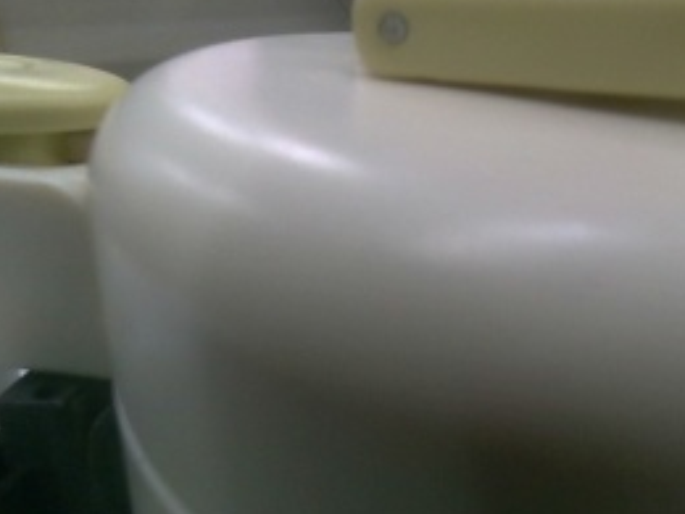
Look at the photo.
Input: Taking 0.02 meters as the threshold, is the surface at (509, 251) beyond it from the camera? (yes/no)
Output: Yes.
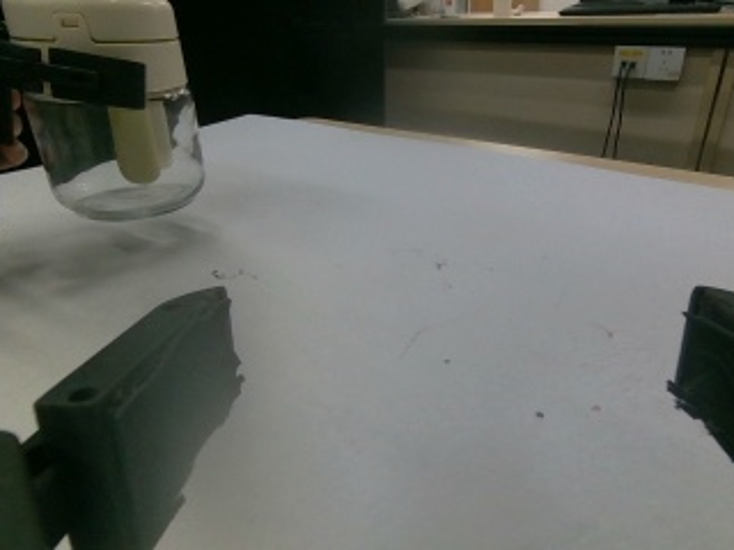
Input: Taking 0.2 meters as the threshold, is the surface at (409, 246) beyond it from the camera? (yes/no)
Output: Yes.
